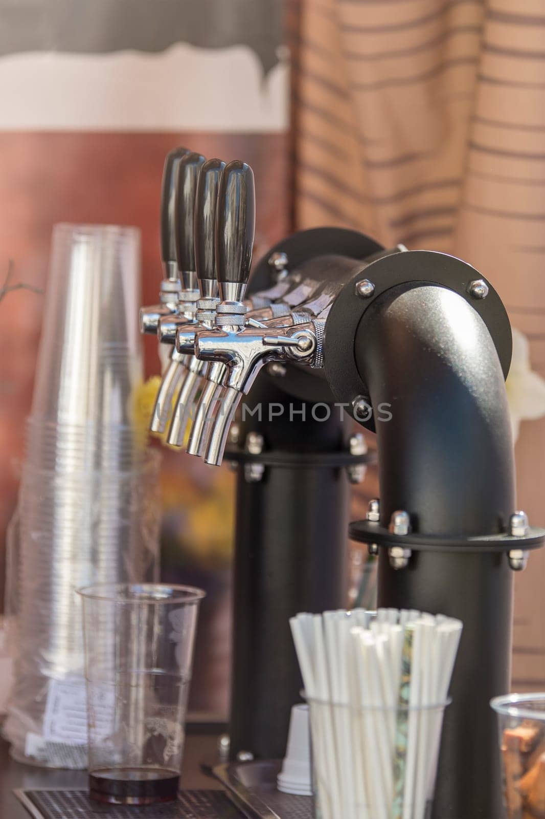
Which would the camera see as farther away: the clear plastic cup @ (137, 687) or the chrome beer faucet @ (232, 310)?
Looks like the clear plastic cup.
Based on this photo, what's the distance between the clear plastic cup @ (137, 687) and the black metal flange @ (380, 285)? Roughly is fine.
My estimate is 0.4 m.
is the camera less than 2 m away from the black metal flange @ (380, 285)
Yes
Where along the depth axis is the white plastic cup @ (297, 755), counting from the camera? Roughly is fine.
The white plastic cup @ (297, 755) sits about 1.3 m away.
What is the depth value of the spot at pixel (450, 470)? Roughly is fine.
Looks like 1.1 m.
How far back from the lens is the metal screw @ (375, 519)? Roughly is fine.
Estimated at 1.1 m.
Find the distance between the spot at pixel (30, 260) and the camera. Roughly is fine.
The camera is 1.8 m from the spot at pixel (30, 260).
